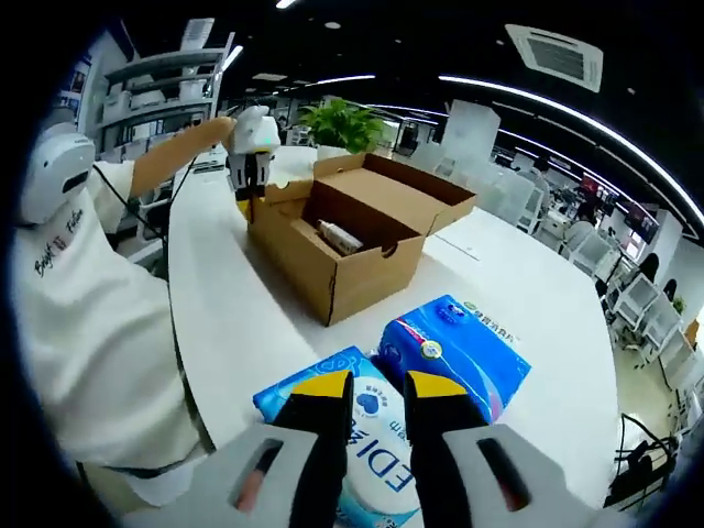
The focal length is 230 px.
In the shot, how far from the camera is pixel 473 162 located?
42.90 inches

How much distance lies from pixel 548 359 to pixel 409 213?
0.336 metres

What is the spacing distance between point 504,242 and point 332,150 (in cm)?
72.5

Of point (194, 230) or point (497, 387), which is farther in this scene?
point (194, 230)

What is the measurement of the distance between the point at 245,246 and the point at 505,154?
19.701 ft

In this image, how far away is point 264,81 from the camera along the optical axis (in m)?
3.874

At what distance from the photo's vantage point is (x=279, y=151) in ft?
4.638

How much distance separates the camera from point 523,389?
0.222m

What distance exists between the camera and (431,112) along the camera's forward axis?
176.74 inches

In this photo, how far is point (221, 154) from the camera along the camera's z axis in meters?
1.126

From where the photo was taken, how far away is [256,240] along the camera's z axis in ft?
1.248

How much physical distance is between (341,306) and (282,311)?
7.8 cm

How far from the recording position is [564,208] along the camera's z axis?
11.445 ft

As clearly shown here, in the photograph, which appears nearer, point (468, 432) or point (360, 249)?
point (468, 432)

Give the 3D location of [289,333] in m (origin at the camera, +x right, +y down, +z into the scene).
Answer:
(-0.091, 0.075, 0.244)

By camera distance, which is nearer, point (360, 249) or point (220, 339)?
point (220, 339)

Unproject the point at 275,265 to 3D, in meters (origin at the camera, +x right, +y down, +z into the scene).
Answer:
(-0.148, -0.003, 0.342)
